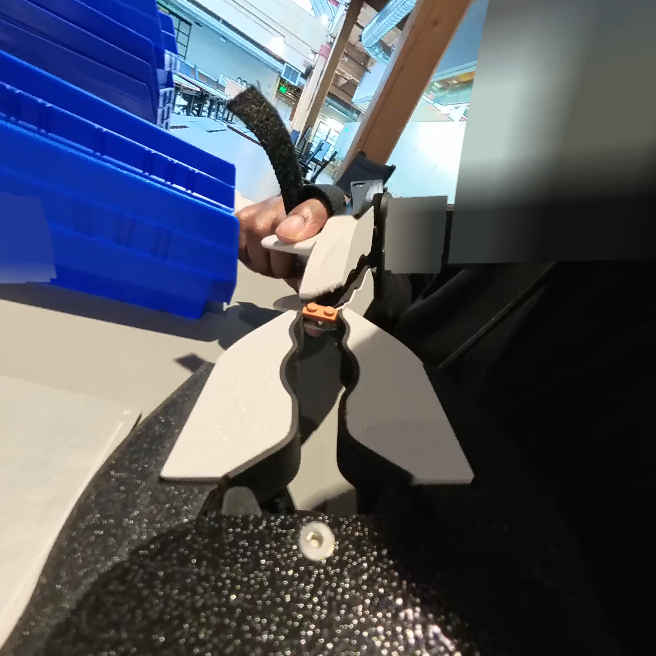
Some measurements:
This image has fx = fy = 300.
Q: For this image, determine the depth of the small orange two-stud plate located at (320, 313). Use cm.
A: 13.2 cm
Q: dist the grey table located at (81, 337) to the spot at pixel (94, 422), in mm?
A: 73 mm
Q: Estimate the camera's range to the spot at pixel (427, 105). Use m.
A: 4.301 m
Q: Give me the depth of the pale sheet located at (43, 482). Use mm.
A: 123 mm
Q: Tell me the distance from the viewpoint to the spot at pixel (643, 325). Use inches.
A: 7.2 in
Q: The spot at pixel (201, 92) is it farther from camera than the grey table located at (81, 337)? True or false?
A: True
